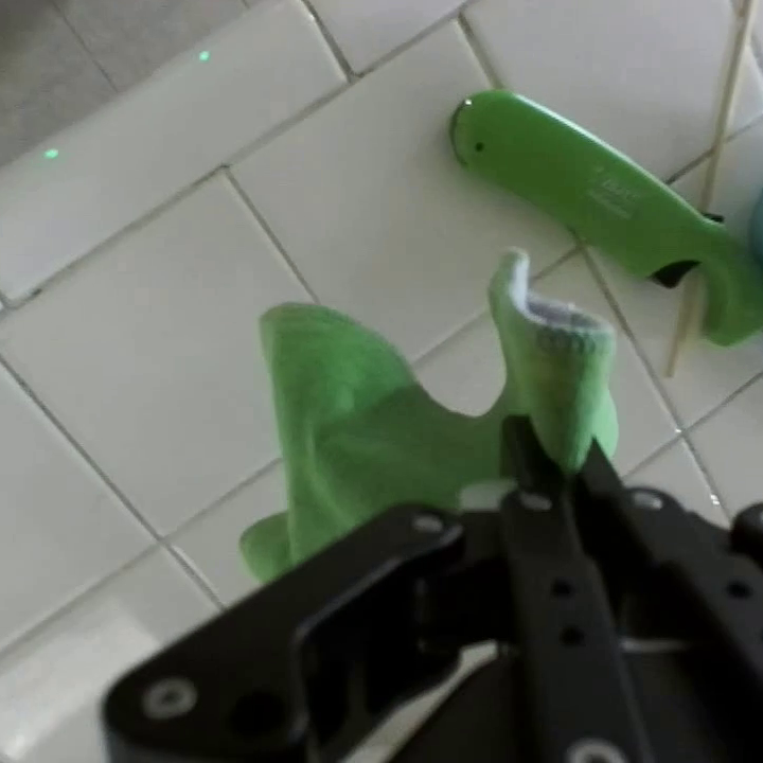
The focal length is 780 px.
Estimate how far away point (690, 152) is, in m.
0.349
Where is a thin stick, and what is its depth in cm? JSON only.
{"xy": [725, 127], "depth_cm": 34.9}
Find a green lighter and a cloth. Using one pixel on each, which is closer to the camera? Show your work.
Green lighter: pixel (597, 191), depth ≈ 31.8 cm
Cloth: pixel (362, 412), depth ≈ 18.6 cm
Comparison: 18.6 < 31.8
Closer: cloth
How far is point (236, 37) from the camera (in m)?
0.289
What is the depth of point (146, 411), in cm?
31.3
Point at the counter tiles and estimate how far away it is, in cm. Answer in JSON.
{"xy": [77, 456], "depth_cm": 31.0}
